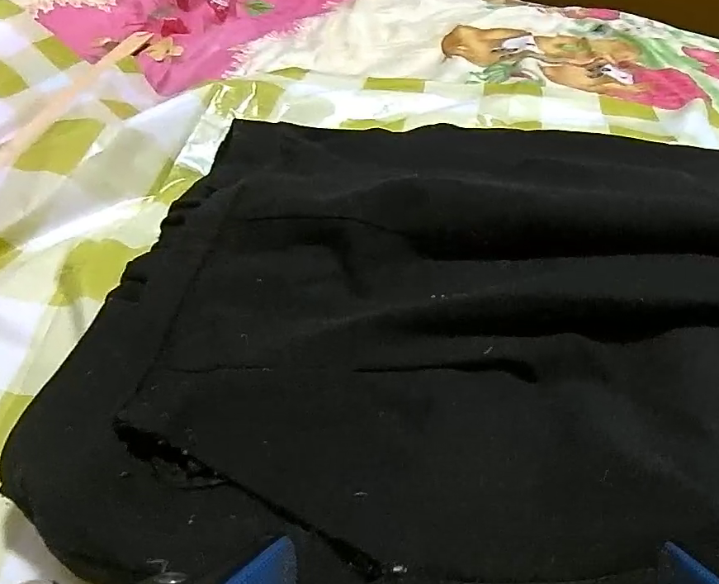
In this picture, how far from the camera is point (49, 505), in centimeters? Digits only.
17.8

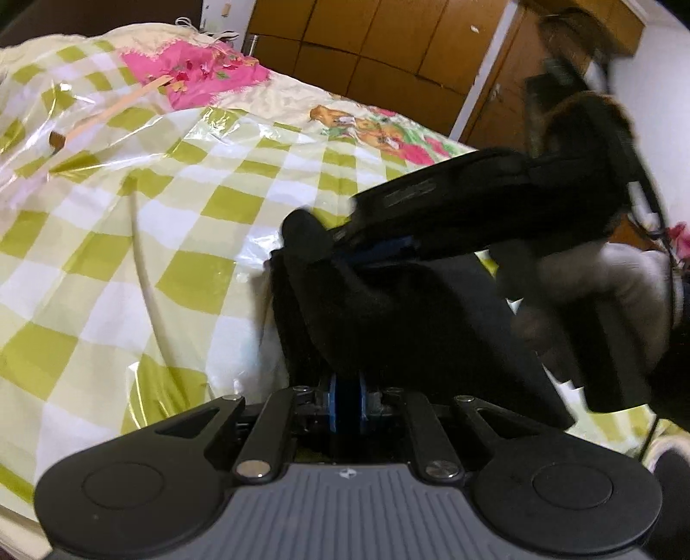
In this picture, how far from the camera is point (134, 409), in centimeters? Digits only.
14.6

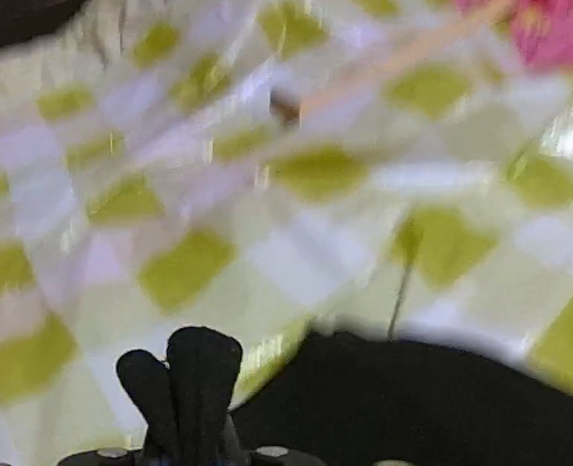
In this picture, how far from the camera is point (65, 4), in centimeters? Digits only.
67.8

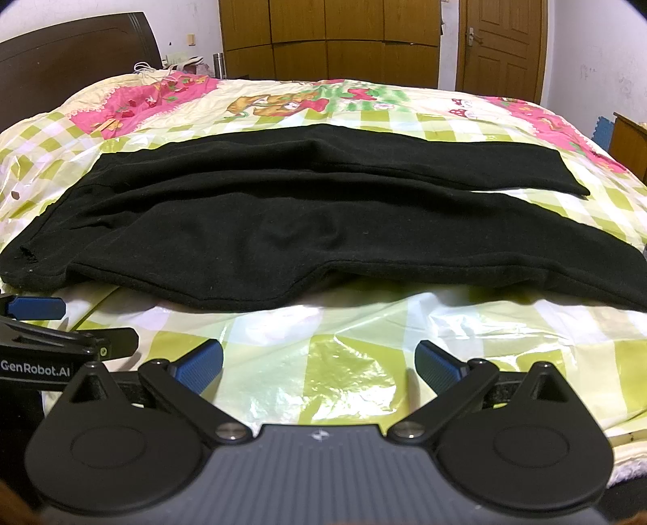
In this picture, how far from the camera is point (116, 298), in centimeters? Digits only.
21.4

